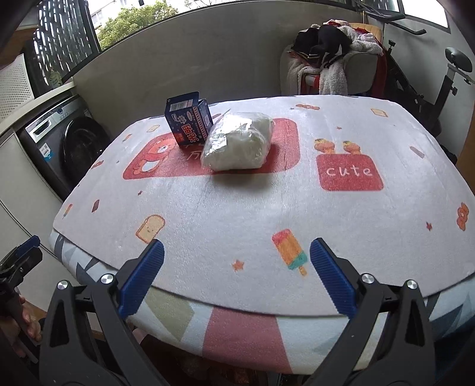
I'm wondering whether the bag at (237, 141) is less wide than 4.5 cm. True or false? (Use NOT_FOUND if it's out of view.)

False

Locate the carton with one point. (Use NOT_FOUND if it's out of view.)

(188, 121)

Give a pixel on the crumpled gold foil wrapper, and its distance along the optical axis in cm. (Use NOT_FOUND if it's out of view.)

NOT_FOUND

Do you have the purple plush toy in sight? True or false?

False

